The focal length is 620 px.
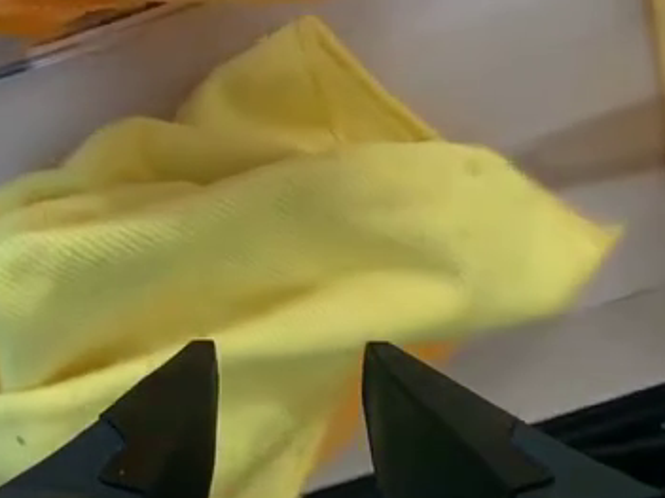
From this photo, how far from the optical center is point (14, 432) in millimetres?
179

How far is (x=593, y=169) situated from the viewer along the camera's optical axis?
0.269m

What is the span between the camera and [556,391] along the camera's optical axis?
305mm

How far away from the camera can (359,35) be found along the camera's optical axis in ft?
0.761

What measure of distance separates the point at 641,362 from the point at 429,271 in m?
0.165

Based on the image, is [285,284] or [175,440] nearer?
[175,440]

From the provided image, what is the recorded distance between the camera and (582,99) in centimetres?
25.7

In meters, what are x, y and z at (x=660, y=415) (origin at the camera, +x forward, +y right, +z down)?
(0.317, 0.155, 0.081)

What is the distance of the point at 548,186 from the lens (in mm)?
268

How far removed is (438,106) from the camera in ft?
0.811

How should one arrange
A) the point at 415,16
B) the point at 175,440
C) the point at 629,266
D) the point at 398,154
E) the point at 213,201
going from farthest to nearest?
the point at 629,266 → the point at 415,16 → the point at 398,154 → the point at 213,201 → the point at 175,440

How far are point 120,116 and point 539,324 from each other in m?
0.202

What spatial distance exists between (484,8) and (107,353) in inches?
7.15

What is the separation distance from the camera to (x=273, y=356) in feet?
0.622

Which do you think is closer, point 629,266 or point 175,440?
point 175,440

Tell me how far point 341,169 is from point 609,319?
0.560 ft

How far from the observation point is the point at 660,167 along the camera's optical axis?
0.274m

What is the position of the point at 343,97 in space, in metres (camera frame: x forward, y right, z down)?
(0.232, 0.003, -0.056)

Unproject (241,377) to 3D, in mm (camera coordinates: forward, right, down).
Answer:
(192, -29, 41)

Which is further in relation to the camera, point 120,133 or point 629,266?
point 629,266

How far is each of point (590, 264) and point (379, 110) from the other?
0.092 m

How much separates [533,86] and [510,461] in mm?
210

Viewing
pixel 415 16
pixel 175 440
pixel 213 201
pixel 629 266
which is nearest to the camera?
pixel 175 440
